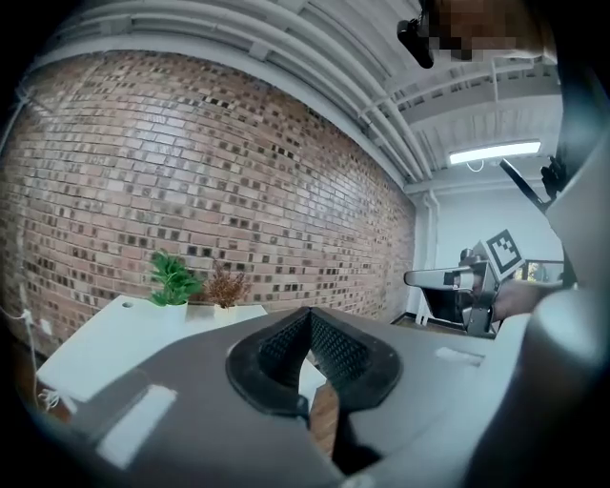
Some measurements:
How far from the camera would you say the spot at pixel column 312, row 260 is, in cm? 103.8 centimeters
